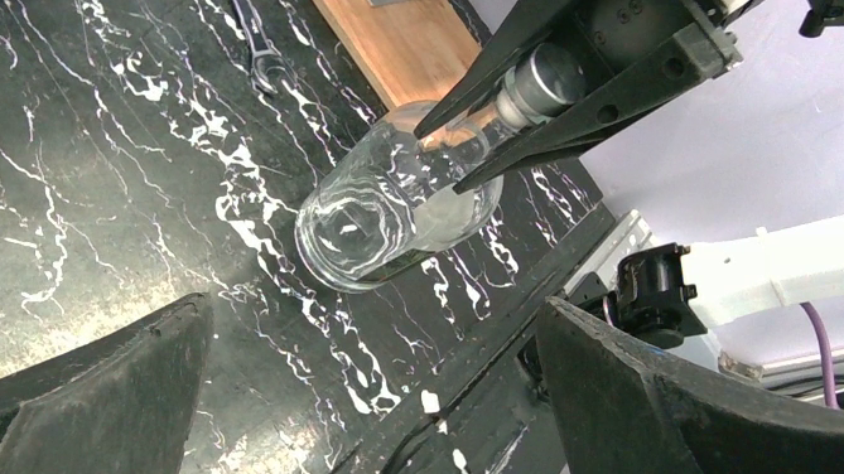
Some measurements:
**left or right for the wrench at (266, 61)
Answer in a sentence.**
Aligning the TCP with the wrench at (266, 61) requires a shift to the left.

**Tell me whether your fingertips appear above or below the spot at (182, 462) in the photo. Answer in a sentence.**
In the photo, the fingertips are above the spot at (182, 462).

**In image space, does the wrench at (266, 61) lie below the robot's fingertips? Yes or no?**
No.

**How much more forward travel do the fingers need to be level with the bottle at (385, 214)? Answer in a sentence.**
Counting only the direction the gripper points, the bottle at (385, 214) is ahead of the jaw tips by 13.4cm.

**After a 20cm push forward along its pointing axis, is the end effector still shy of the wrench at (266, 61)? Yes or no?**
yes

